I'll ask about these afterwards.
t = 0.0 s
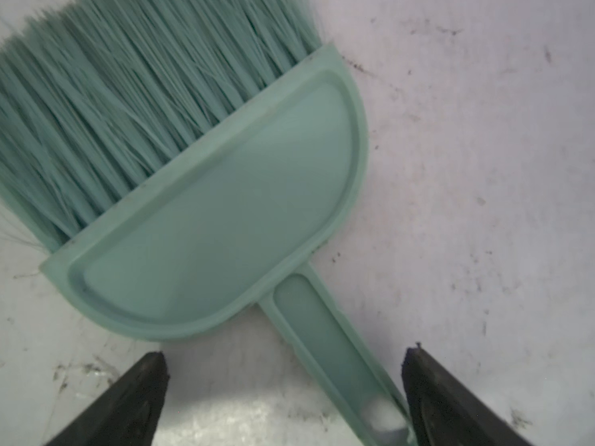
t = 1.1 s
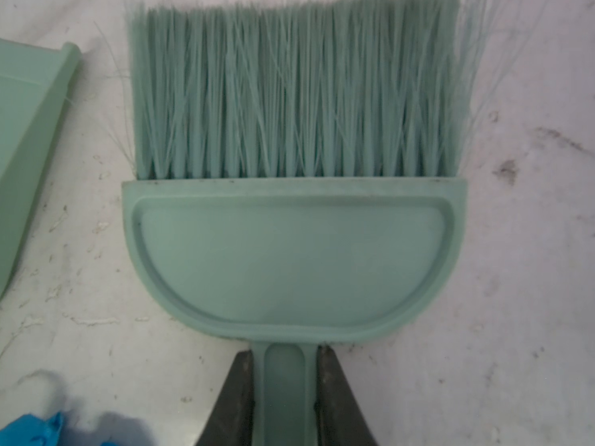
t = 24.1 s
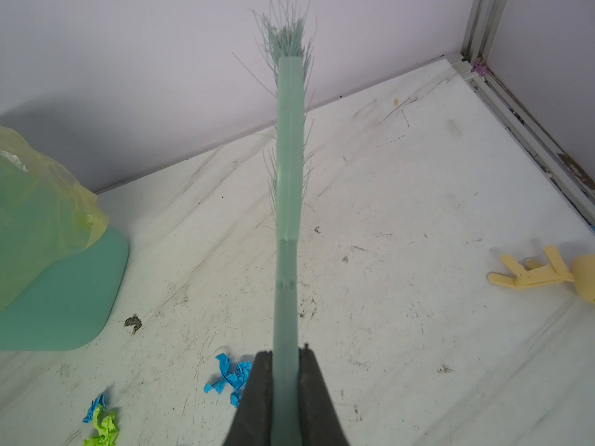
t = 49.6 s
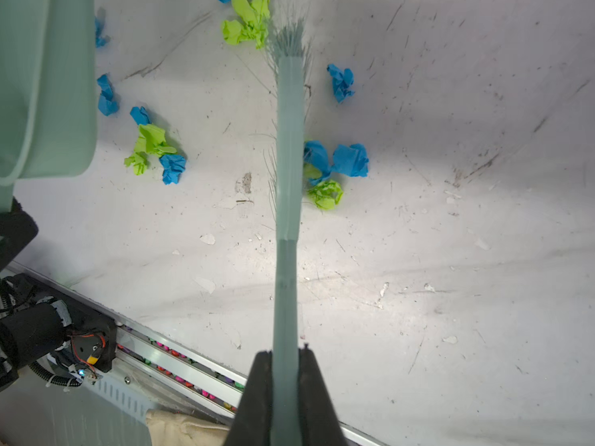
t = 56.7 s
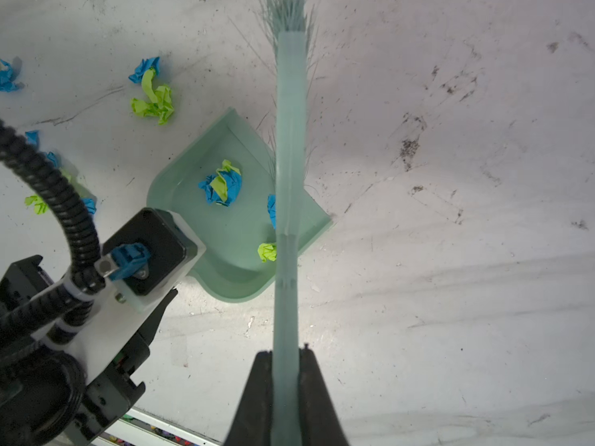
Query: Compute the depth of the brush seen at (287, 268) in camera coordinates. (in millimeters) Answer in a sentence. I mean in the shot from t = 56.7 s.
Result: The brush seen at (287, 268) sits 94 millimetres from the camera.
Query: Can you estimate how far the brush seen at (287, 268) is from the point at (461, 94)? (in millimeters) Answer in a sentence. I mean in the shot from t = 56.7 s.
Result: In the real scene, the point at (461, 94) and the brush seen at (287, 268) are separated by 248 millimetres, point to point.
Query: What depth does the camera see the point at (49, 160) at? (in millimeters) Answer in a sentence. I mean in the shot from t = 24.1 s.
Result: The z-distance from the camera to the point at (49, 160) is 330 millimetres.
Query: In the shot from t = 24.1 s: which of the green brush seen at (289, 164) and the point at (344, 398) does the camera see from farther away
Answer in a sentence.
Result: Given the green brush seen at (289, 164) and the point at (344, 398), the farther one from the lens is the point at (344, 398).
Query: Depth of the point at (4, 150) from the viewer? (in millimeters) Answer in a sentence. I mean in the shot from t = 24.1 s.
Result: The photo places the point at (4, 150) at a depth of 275 millimetres.
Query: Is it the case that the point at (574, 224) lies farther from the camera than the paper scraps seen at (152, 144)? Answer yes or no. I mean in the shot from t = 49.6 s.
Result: No.
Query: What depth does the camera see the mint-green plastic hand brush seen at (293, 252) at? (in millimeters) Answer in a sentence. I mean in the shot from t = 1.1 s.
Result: The estimated depth of the mint-green plastic hand brush seen at (293, 252) from the camera is 95 millimetres.
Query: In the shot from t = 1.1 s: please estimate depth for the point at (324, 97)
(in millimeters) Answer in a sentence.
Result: From the look of it, the point at (324, 97) is 96 millimetres from the camera.
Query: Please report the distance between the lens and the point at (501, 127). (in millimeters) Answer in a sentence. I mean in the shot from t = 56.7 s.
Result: The point at (501, 127) appears at a camera distance of 248 millimetres.
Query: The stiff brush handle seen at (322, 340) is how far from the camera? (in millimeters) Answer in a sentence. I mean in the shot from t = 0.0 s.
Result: Seen from the camera, the stiff brush handle seen at (322, 340) lies at a depth of 102 millimetres.
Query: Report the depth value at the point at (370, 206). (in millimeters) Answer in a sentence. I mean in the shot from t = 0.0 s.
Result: The z-distance from the camera to the point at (370, 206) is 106 millimetres.
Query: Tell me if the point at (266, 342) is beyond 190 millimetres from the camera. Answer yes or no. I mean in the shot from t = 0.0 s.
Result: No.
